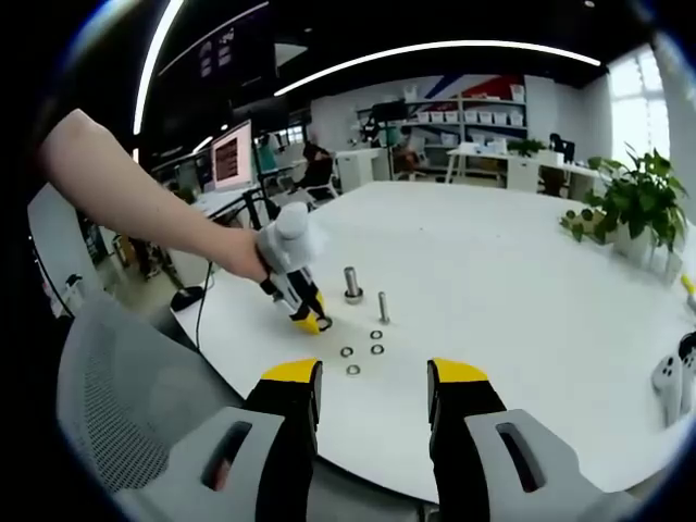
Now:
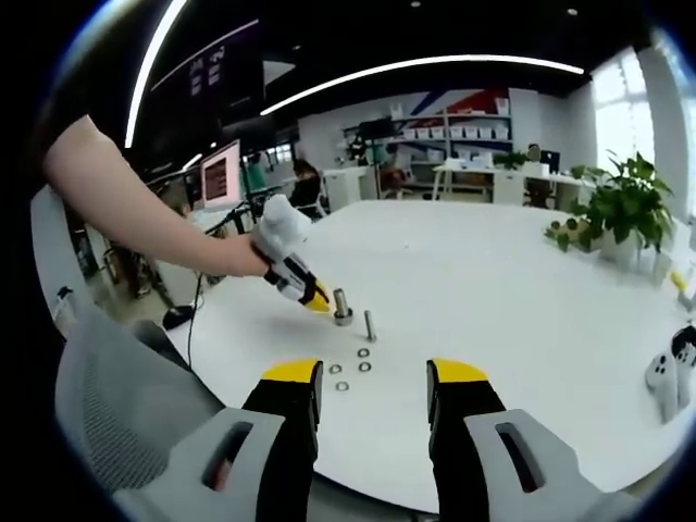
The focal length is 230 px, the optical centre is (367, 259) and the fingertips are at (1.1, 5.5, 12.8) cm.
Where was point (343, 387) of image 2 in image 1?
[354, 371]
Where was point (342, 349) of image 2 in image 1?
[353, 330]
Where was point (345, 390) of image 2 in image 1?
[355, 374]
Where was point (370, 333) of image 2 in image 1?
[383, 315]
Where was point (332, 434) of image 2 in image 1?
[340, 419]
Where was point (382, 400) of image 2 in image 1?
[392, 386]
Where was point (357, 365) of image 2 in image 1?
[369, 348]
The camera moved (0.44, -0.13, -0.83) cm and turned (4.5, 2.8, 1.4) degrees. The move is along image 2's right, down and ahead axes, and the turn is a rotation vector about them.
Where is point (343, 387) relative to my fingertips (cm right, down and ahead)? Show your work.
Match in image 1: (354, 371)
Lens distortion: too large to triangulate
Estimated depth ~ 28.5 cm
Right of the camera ~ -3.2 cm
Down from the camera ~ 18.0 cm
From the fingertips = (right, down, depth) - fingertips = (-3.2, 18.0, 28.5) - (1.1, 5.5, 12.8) = (-4.3, 12.5, 15.7) cm
Would closing now pinch that exact spot? no
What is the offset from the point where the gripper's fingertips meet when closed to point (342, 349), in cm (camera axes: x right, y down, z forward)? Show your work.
Match in image 1: (353, 330)
Lens distortion: small
Corrected for the turn = (353, 330) rotated by (-4.5, -2.8, -1.4) degrees = (343, 351)
Shift in y = 351 - 349 = 2 px, too small to triangulate
Estimated depth ~ 35.1 cm
Right of the camera ~ -4.1 cm
Down from the camera ~ 14.7 cm
From the fingertips = (right, down, depth) - fingertips = (-4.1, 14.7, 35.1) - (1.1, 5.5, 12.8) = (-5.2, 9.2, 22.3) cm
Would closing now pinch that exact spot? no
